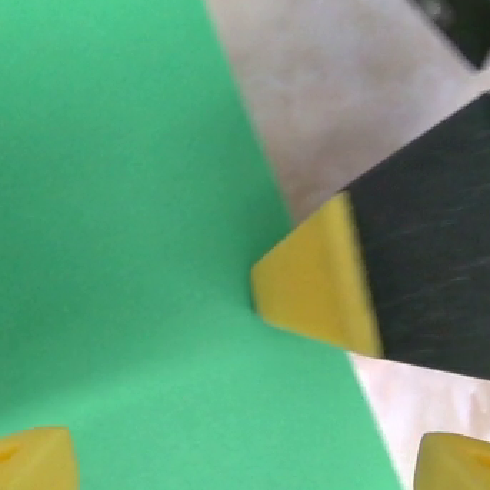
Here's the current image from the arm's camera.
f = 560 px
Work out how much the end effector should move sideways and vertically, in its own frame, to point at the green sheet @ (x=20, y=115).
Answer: left 5.5 cm; up 4.2 cm
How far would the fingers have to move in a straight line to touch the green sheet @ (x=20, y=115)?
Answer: 9.7 cm
